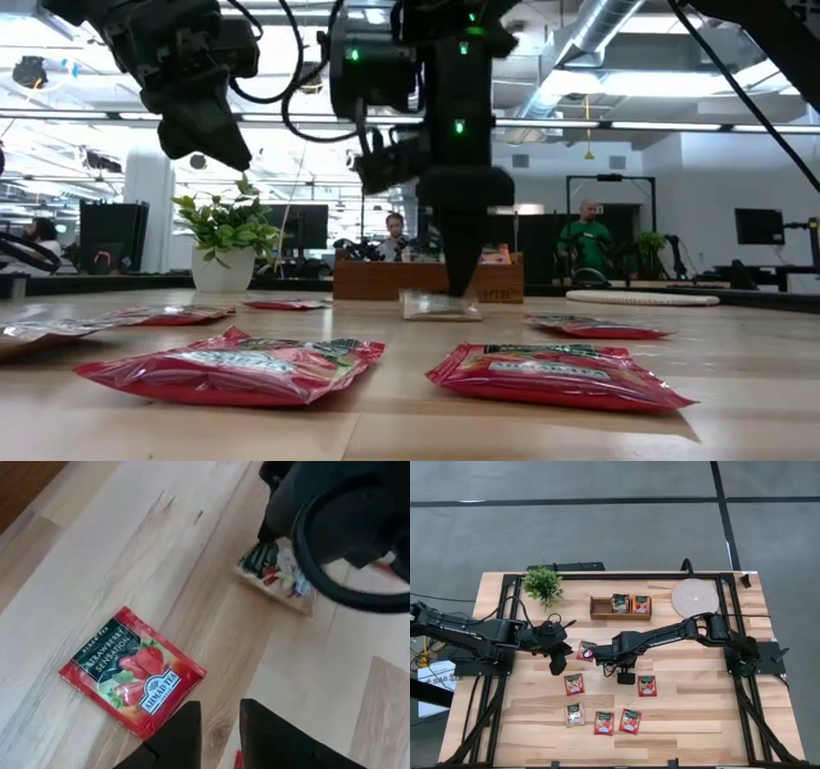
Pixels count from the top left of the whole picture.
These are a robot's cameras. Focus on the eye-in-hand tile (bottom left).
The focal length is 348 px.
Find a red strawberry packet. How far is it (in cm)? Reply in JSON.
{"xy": [132, 673], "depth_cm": 23.3}
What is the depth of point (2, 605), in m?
0.23
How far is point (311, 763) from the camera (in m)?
0.07
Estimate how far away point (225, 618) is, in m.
0.27
